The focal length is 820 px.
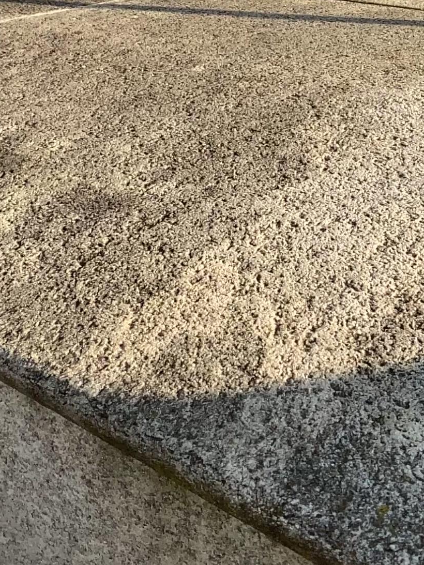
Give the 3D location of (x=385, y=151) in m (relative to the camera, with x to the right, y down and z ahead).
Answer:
(0.21, -0.16, 0.97)

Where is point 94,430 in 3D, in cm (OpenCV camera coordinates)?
(-9, 11, 63)

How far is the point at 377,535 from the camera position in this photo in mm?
501

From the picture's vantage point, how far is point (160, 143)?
1026 mm

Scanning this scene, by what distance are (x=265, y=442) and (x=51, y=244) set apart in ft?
1.14

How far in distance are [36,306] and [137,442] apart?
0.19 metres

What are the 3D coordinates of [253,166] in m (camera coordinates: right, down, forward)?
(0.05, -0.13, 0.95)

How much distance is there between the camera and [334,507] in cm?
52

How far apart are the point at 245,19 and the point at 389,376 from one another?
1150 mm

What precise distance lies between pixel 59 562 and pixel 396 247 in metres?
0.58

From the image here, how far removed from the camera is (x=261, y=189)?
90 centimetres

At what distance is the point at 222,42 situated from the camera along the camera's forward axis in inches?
56.3

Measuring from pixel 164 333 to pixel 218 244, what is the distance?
147mm

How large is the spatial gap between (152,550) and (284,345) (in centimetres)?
34

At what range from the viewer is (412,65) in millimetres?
1284

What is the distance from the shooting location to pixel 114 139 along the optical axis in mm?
1044

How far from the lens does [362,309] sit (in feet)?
2.27

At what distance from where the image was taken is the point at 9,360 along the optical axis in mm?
674
